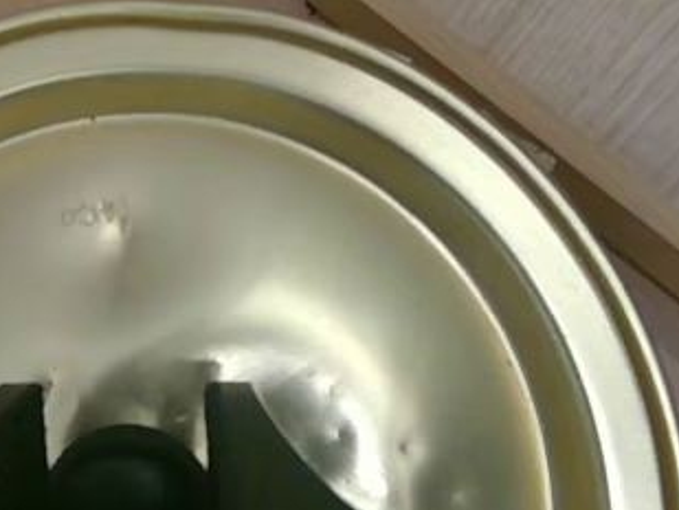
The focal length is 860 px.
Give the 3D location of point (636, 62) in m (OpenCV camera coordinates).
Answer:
(0.073, -0.049, 0.224)

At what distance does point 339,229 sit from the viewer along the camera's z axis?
147 mm

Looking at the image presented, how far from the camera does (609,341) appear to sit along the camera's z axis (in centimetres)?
14.9

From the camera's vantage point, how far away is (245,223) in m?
0.145

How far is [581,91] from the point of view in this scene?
22.2 centimetres

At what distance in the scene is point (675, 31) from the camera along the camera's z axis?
22.6 centimetres

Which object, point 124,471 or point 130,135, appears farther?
point 130,135

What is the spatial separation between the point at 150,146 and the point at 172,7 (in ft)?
0.079

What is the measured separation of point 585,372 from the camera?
0.149 m

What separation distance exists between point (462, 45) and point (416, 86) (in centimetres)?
6.4

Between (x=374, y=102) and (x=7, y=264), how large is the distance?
6.8 centimetres

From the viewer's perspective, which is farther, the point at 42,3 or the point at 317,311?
the point at 42,3

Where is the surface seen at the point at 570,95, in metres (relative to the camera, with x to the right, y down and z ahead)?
(0.057, -0.040, 0.222)

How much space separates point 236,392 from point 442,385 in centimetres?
4.0

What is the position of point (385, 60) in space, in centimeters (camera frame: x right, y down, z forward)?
(0.8, -3.3, 14.7)

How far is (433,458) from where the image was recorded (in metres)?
0.145

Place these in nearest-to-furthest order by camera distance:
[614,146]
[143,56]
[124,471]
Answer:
[124,471] < [143,56] < [614,146]

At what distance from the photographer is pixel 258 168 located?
14.6 cm

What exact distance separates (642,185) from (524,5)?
0.181 ft

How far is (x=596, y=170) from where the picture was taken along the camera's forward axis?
0.204 metres

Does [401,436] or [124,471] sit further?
[401,436]

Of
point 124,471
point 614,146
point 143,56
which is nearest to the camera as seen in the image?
point 124,471

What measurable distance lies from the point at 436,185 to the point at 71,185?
61 mm
